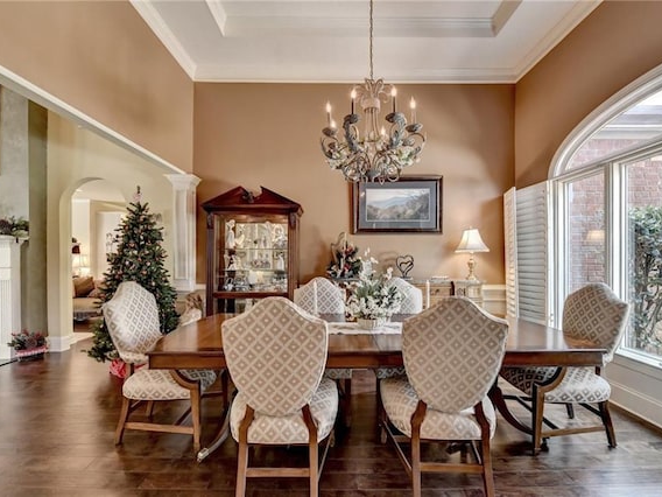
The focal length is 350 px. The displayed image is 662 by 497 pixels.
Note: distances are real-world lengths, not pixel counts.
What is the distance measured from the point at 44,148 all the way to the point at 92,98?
296 cm

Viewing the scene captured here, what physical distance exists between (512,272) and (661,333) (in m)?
1.63

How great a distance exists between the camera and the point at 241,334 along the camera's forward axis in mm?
1735

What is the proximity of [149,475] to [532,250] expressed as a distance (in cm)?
422

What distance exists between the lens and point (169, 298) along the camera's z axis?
3947 millimetres

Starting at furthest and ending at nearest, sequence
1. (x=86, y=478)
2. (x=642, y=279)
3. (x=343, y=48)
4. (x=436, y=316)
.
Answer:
(x=343, y=48) → (x=642, y=279) → (x=86, y=478) → (x=436, y=316)

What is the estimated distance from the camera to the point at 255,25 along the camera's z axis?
3.85m

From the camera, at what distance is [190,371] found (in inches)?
96.1

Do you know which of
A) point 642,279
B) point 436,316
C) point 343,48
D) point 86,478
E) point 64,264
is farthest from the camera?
point 64,264

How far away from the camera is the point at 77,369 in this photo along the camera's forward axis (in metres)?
4.05

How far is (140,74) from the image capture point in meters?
3.41

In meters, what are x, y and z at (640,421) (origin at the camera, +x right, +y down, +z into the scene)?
(2.43, 1.36, 2.77)

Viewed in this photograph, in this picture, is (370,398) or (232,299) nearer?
(370,398)

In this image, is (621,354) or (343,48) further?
(343,48)

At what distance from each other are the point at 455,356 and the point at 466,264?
3.07m

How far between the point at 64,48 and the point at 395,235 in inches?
144

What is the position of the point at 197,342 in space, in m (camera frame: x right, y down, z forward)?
(-0.85, 0.59, 2.23)

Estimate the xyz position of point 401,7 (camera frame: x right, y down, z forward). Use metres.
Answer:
(0.73, -2.48, 3.63)

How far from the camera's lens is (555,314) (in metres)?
3.90

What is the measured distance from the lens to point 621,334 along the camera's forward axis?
2.34 m

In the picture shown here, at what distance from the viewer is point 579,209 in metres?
3.67

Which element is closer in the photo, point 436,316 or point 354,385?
point 436,316

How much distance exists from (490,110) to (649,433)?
12.3 ft
